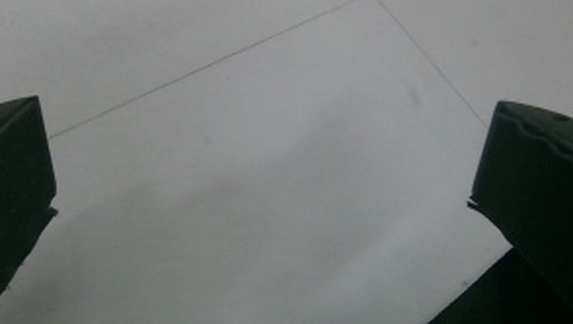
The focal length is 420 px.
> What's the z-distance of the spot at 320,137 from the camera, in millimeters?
around 150 millimeters
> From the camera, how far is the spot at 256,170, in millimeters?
around 139 millimeters
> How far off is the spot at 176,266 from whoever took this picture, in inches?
around 4.8 inches
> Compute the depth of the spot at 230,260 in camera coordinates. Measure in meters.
around 0.126 meters
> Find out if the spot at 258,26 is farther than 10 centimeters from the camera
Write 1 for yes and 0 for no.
1
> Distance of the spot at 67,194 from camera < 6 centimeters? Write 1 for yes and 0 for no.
0
